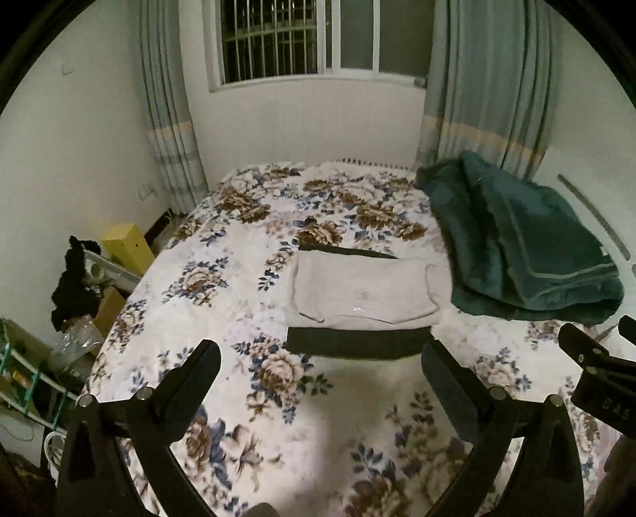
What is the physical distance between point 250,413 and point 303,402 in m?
0.11

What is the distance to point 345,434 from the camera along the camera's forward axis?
0.39 meters

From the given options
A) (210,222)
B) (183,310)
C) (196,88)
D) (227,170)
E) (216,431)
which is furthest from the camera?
(227,170)

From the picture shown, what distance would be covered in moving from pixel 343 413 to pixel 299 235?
54.3 cm

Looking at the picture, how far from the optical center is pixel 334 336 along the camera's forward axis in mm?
439

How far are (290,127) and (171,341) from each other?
4.216ft

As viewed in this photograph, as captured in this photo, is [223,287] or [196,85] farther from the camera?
[196,85]

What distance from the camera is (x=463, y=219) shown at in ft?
2.02

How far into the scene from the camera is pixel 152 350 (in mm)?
497

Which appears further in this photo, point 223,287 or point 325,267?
point 223,287

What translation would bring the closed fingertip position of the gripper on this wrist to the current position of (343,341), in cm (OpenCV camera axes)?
(4.6, 9.8, 30.8)

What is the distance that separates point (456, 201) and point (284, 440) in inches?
31.89

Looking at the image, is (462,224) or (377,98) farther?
(377,98)

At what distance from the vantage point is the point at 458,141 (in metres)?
1.05

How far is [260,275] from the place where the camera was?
66.5cm

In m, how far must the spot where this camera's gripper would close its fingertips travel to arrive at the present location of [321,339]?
0.33

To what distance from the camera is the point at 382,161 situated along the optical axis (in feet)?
4.32

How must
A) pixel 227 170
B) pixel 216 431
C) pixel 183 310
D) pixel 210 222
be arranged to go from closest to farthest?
pixel 216 431 < pixel 183 310 < pixel 210 222 < pixel 227 170

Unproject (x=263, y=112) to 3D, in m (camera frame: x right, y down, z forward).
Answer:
(-0.328, -0.941, 1.208)

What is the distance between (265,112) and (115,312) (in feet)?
4.64

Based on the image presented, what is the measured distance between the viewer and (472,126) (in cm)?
96.4

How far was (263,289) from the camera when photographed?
2.075ft

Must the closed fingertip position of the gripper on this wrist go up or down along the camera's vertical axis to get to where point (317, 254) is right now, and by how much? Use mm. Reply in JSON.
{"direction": "up", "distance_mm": 66}

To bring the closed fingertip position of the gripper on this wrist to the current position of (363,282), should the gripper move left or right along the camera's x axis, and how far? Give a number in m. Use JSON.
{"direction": "right", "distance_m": 0.087}

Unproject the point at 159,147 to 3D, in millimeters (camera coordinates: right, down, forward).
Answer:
(-1107, -852, 1262)

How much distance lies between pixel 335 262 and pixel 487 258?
0.38 metres

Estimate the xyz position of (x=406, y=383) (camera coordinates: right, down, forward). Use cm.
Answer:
(18.4, 23.9, 44.8)
